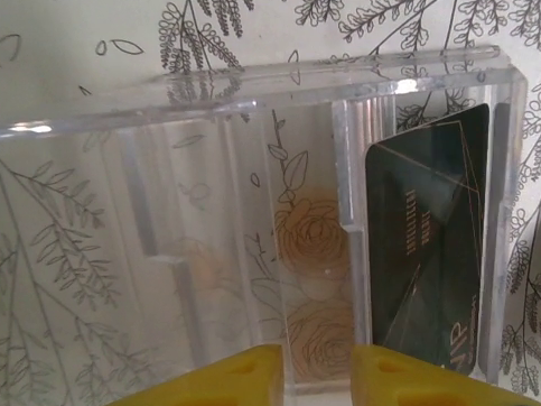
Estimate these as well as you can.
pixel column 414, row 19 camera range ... 4.4 in
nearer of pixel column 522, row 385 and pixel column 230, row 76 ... Pixel column 230, row 76
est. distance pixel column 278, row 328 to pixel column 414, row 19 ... 4.0 in
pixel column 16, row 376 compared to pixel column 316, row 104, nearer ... Pixel column 316, row 104
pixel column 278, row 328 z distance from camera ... 5.7 in
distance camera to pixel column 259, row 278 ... 5.5 in
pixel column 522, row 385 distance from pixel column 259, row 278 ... 4.1 in
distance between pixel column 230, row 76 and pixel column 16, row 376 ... 4.9 in
